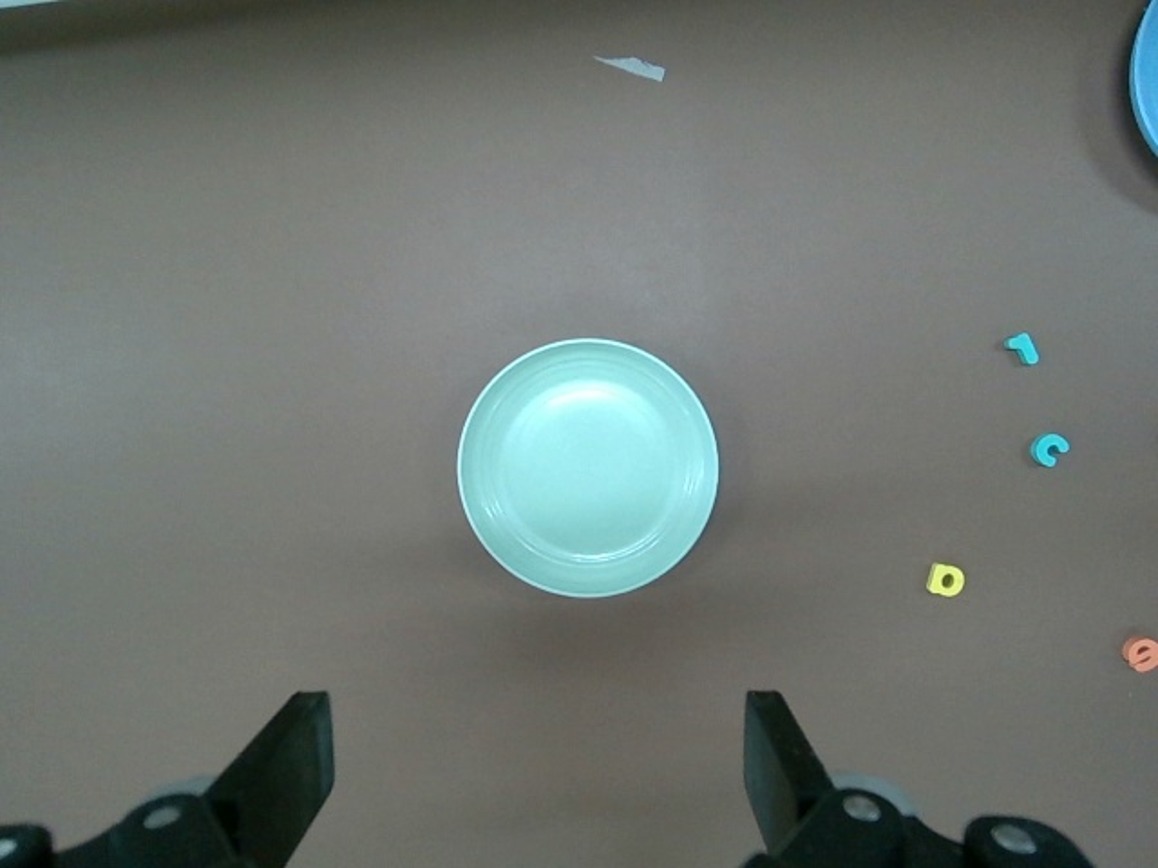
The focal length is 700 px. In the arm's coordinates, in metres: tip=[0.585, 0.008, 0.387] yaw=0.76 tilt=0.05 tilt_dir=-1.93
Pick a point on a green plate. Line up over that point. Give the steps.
Green plate: pixel (590, 469)
Going straight down, the gripper lands at: (593, 468)
Gap right in the picture ≈ -0.002 m
Gap up in the picture ≈ -0.001 m
Picture right, in the arm's axes = (cos(yaw), sin(yaw)) = (cos(0.76), sin(0.76)) = (0.725, 0.689)
Picture up, in the arm's axes = (-sin(yaw), cos(yaw)) = (-0.689, 0.725)
Move = gap right × picture right + gap up × picture up = -0.002 × (0.725, 0.689) + (-0.001) × (-0.689, 0.725) = (-0.001, -0.002) m
New position = tip + move = (0.585, 0.008) + (-0.001, -0.002) = (0.584, 0.006) m
Length of the move = √((-0.001)² + (-0.002)²) = 0.002 m
Lined up to begin with (within 0.02 m)? 0.002 < 0.02, so yes
